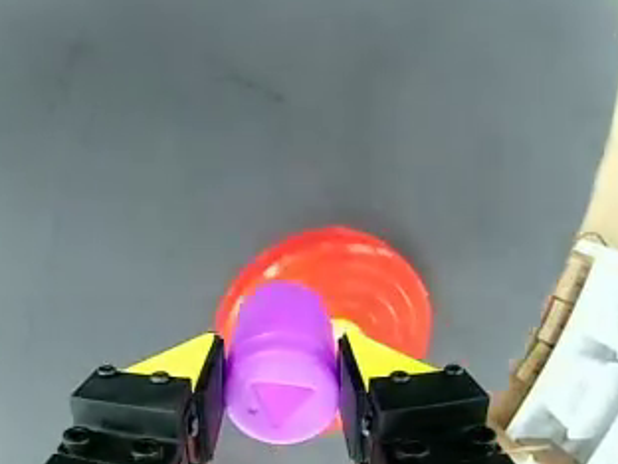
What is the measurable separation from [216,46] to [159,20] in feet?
0.144

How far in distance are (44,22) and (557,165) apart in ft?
1.490

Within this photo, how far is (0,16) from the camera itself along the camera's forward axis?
0.205m

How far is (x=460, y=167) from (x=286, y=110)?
5.95 inches

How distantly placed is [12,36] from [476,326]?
0.455 metres

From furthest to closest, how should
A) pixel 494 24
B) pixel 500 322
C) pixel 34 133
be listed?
pixel 500 322 → pixel 494 24 → pixel 34 133

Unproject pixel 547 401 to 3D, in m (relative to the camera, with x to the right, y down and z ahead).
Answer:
(0.877, 0.649, 1.282)

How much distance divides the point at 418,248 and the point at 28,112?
0.312 m

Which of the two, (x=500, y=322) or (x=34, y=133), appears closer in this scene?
(x=34, y=133)

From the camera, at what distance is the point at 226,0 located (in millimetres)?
248

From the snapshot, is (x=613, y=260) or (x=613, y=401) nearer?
(x=613, y=401)

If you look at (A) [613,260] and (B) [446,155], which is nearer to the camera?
(B) [446,155]

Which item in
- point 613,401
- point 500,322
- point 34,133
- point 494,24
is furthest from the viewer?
point 613,401

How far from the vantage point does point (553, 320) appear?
133.7 cm

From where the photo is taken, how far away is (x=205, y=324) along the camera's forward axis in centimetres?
30.3

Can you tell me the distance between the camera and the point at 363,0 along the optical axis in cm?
27.1

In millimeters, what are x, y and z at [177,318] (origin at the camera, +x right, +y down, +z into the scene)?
(-96, 65, 296)

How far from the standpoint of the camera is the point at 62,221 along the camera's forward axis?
10.11 inches

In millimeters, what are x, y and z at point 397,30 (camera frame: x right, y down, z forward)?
(67, -149, 284)

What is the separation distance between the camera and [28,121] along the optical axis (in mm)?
233

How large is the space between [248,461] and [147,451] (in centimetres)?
32.6

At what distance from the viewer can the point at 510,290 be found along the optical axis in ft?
1.225

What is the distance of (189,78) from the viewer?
10.07 inches
